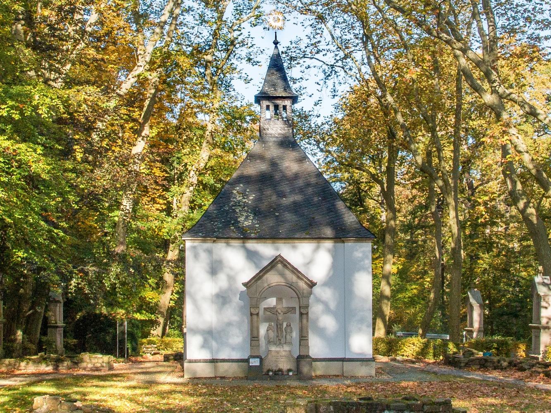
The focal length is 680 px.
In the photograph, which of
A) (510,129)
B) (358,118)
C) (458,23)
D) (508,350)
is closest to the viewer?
(510,129)

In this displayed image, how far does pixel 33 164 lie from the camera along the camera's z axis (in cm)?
1628

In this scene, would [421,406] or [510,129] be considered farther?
[510,129]

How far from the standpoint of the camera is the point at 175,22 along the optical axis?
2633 cm

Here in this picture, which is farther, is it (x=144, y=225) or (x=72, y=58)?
(x=144, y=225)

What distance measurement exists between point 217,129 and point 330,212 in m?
9.95

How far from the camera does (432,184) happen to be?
29.1m

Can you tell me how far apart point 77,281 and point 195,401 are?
22.4 ft

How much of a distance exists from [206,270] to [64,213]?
5.20 m

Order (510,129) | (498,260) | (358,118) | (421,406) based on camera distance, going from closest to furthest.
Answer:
(421,406), (510,129), (358,118), (498,260)

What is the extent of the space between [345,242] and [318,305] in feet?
6.90

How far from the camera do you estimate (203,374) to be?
20.1 metres

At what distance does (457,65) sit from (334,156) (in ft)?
21.4

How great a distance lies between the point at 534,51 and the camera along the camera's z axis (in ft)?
59.6

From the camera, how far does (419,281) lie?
4362 cm

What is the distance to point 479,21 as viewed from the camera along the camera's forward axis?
1822cm

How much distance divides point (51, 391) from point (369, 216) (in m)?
25.1

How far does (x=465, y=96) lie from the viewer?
3055 cm

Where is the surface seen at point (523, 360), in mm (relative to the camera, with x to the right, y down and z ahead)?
(7606, 4714, 20734)

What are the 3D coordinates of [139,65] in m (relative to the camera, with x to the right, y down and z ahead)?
(-4.80, -5.00, 24.00)

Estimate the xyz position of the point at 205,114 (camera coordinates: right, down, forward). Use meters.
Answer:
(-3.13, -4.12, 30.33)

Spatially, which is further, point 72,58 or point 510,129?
point 72,58

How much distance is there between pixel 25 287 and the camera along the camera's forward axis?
22.9 m
